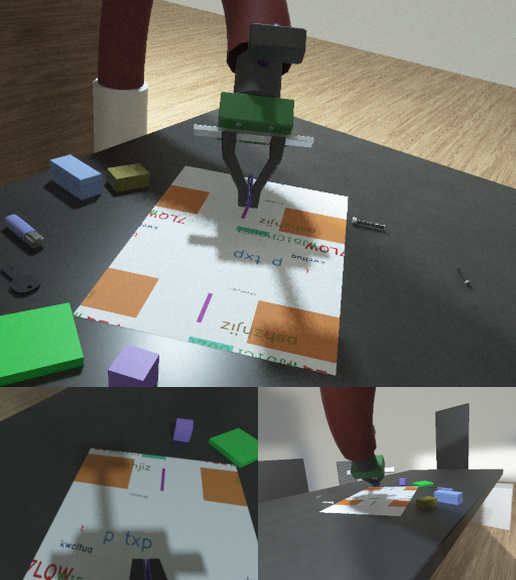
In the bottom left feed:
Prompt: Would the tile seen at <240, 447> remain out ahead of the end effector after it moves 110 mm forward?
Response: yep

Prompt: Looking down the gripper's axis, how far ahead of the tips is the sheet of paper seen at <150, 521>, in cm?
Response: approximately 6.6 cm

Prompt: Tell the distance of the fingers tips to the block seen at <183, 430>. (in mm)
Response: approximately 203 mm

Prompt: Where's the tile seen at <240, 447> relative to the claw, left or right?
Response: right

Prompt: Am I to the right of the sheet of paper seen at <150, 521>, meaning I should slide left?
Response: nope

